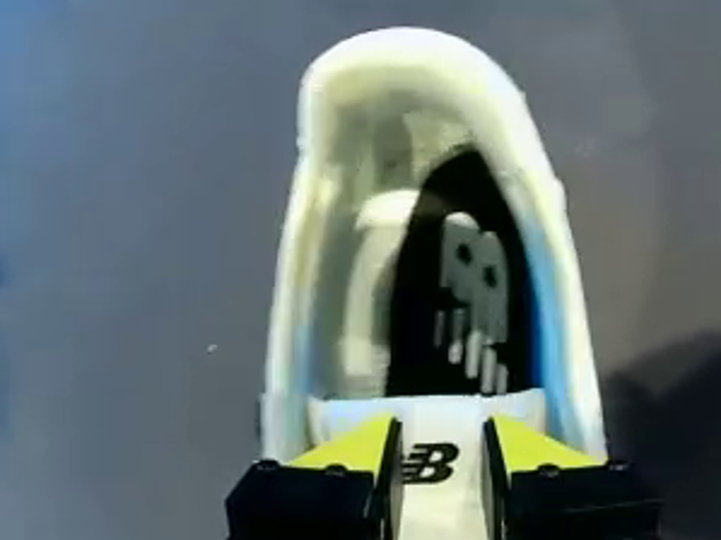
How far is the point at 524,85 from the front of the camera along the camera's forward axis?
0.203 m

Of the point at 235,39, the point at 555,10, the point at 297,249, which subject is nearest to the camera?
the point at 297,249

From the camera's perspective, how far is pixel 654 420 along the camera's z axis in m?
0.177

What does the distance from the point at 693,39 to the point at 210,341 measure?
26.7cm

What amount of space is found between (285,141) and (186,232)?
6.3 cm

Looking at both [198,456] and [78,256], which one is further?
[78,256]

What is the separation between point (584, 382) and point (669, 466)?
123 millimetres

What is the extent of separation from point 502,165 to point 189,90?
195 millimetres

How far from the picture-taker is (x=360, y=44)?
9.0 centimetres

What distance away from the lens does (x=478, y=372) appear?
0.160 m

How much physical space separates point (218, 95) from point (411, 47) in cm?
17.2

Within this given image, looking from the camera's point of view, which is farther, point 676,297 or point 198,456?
point 198,456

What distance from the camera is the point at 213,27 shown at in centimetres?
24.0

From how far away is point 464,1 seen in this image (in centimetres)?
21.3

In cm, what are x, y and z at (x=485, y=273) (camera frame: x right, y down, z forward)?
(3.9, 0.1, 15.7)

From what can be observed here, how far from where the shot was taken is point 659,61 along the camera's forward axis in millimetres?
190

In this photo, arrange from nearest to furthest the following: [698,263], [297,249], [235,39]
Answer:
[297,249]
[698,263]
[235,39]

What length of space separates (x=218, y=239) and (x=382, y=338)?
10.0 centimetres

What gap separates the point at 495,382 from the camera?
0.156 metres

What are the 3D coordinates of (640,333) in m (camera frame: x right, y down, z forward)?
(0.111, 0.028, 0.183)

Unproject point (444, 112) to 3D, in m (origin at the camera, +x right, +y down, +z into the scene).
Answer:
(0.016, -0.031, 0.097)

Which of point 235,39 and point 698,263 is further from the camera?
point 235,39

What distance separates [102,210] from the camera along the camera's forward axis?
0.242 m
